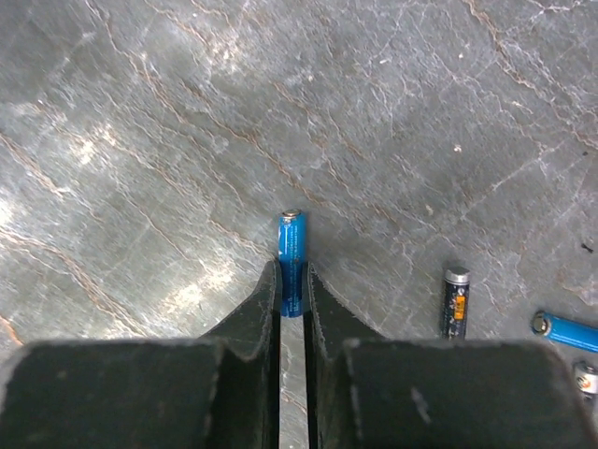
How long is the blue battery @ (291,222) physically in inches?
1.7 in
